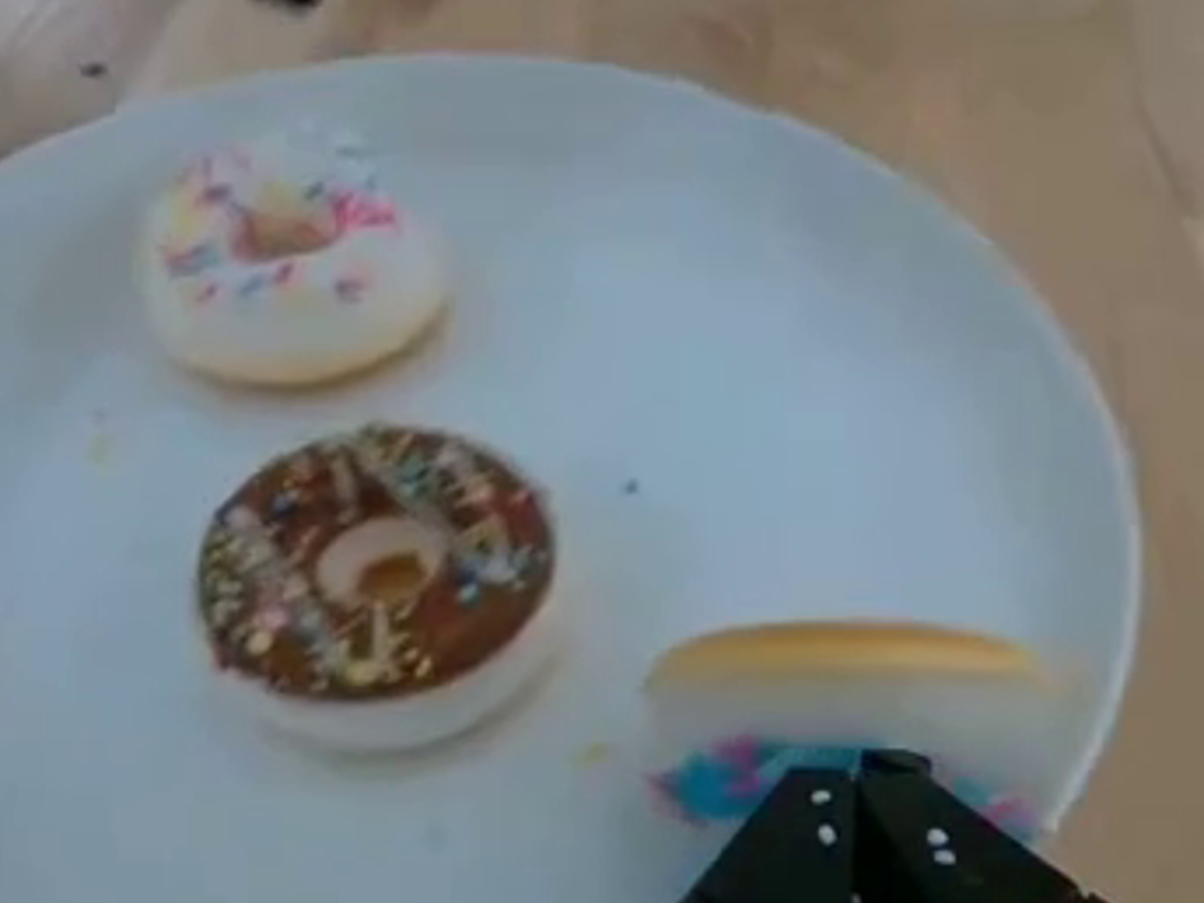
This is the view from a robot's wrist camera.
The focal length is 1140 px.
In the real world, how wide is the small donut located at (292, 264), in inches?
The breadth of the small donut located at (292, 264) is about 1.7 in.
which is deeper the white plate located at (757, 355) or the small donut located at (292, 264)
Between the white plate located at (757, 355) and the small donut located at (292, 264), the more distant from the lens is the white plate.
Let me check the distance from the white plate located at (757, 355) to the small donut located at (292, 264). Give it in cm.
The actual distance between the white plate located at (757, 355) and the small donut located at (292, 264) is close to 7.9 cm.
